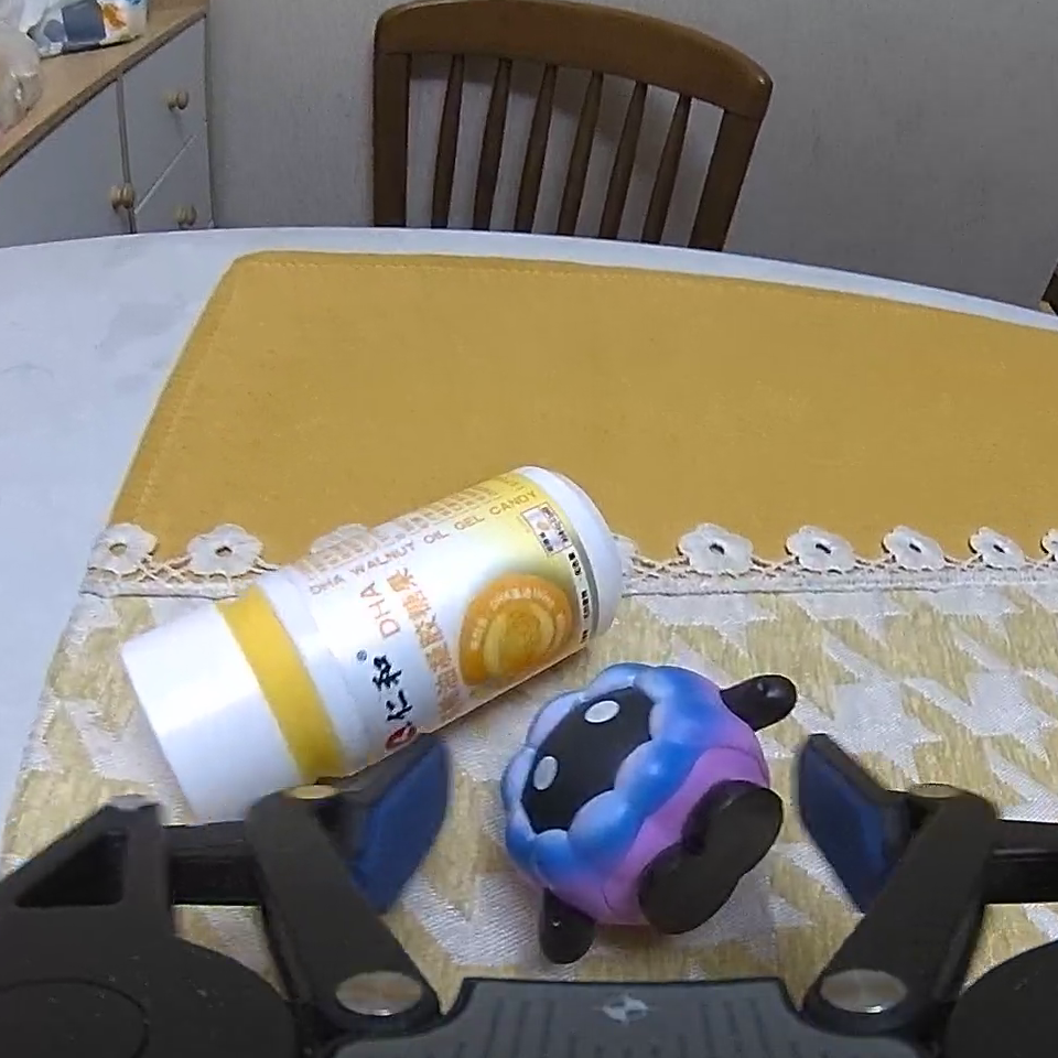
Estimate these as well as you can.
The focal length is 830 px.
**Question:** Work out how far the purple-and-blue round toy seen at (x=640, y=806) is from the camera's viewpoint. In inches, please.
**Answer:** roughly 5.2 inches

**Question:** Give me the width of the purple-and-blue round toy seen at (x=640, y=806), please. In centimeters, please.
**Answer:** roughly 5.0 centimeters

